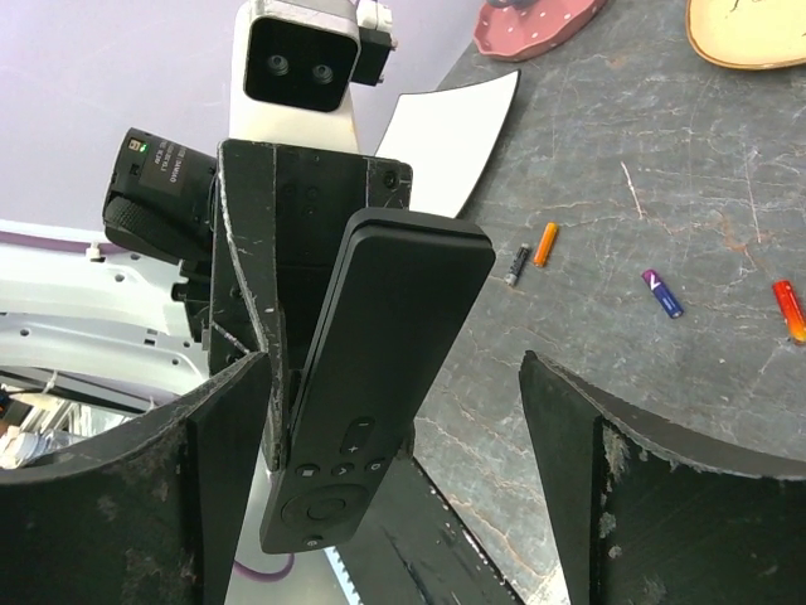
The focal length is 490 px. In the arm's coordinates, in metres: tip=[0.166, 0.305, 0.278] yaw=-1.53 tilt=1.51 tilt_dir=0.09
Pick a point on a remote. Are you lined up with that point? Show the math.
Remote: at (412, 270)
Spot straight below the gripper: (393, 363)
Gap right in the picture ≈ 0.031 m
Gap up in the picture ≈ 0.002 m
Picture right, in the arm's axes = (cos(yaw), sin(yaw)) = (cos(-1.53), sin(-1.53)) = (0.041, -0.999)
Picture up, in the arm's axes = (-sin(yaw), cos(yaw)) = (0.999, 0.041)
Move = gap right * picture right + gap up * picture up = 0.031 * (0.041, -0.999) + 0.002 * (0.999, 0.041) = (0.003, -0.031) m
Goal = tip + move = (0.166, 0.305) + (0.003, -0.031) = (0.169, 0.274) m
Length of the move = sqrt(0.003^2 + (-0.031)^2) = 0.031 m
Lined up (within 0.02 m)? 0.031 >= 0.02, so no
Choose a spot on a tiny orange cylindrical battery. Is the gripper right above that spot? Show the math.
Tiny orange cylindrical battery: at (782, 289)
Spot straight below the gripper: (393, 363)
Gap right in the picture ≈ 0.122 m
Gap up in the picture ≈ 0.116 m
Picture right, in the arm's axes = (cos(yaw), sin(yaw)) = (cos(-1.53), sin(-1.53)) = (0.041, -0.999)
Picture up, in the arm's axes = (-sin(yaw), cos(yaw)) = (0.999, 0.041)
Move = gap right * picture right + gap up * picture up = 0.122 * (0.041, -0.999) + 0.116 * (0.999, 0.041) = (0.121, -0.117) m
Goal = tip + move = (0.166, 0.305) + (0.121, -0.117) = (0.287, 0.188) m
Length of the move = sqrt(0.121^2 + (-0.117)^2) = 0.168 m
Lined up (within 0.02 m)? 0.168 >= 0.02, so no
